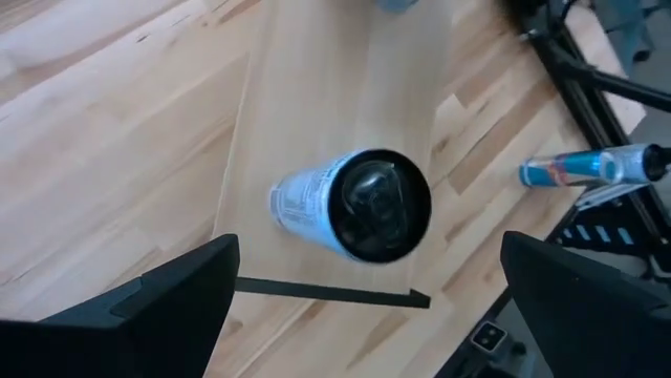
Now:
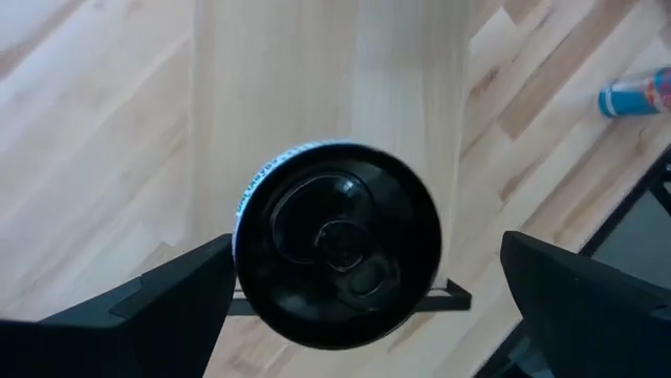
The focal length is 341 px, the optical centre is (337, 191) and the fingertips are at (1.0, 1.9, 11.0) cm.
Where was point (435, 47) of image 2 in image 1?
[414, 113]
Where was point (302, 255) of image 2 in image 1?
[358, 210]
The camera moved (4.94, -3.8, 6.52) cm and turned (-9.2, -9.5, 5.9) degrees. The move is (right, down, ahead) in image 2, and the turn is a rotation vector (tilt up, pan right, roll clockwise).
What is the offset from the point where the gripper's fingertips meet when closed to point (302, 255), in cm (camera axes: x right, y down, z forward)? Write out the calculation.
In image 1: (358, 210)
Lens distortion: small
Corrected for the turn = (358, 210) rotated by (9.2, 9.5, -5.9) degrees = (415, 150)
Shift in x = 415 - 302 = 113 px
Pixels from centre = 415 - 337 = 78 px
Depth = (focal length * move right - pixels from centre * move ahead) / shift = (341 * 4.94 - 78 * 6.52) / 113 = (1684.54 - 508.56) / 113 = 1175.98 / 113 = 10.4 cm
Right of the camera = (x - centre x) * depth / focal length = (302 - 337) * 10.4 / 341 = -1.1 cm
Down from the camera = (y - centre y) * depth / focal length = (255 - 191) * 10.4 / 341 = 2.0 cm
From the fingertips = (right, down, depth) - fingertips = (-1.1, 2.0, 10.4) - (1.0, 1.9, 11.0) = (-2.1, 0.1, -0.6) cm
Between the fingers? maybe
